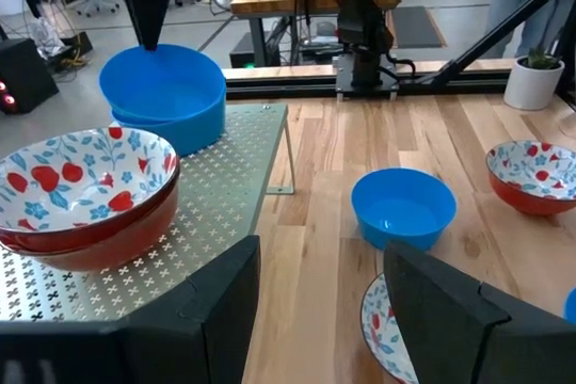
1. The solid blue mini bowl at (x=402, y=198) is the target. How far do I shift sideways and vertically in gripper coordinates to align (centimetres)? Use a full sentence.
Aligning the claw with the solid blue mini bowl at (x=402, y=198) in the end effector's frame takes 13.2 cm to the right and 10.9 cm down.
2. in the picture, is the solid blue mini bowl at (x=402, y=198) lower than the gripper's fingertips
No.
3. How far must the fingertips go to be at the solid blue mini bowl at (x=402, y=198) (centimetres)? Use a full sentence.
Distance from the claw tips to the solid blue mini bowl at (x=402, y=198) is estimated at 38.2 cm.
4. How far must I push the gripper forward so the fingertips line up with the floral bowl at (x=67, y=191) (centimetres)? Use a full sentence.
The approach-axis offset between the TCP and the floral bowl at (x=67, y=191) is 15.1 cm.
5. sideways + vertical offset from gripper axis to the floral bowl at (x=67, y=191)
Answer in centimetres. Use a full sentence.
Aligning the claw with the floral bowl at (x=67, y=191) in gripper coordinates takes 18.6 cm to the left and 3.2 cm down.
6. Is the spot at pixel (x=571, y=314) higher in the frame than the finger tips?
No.
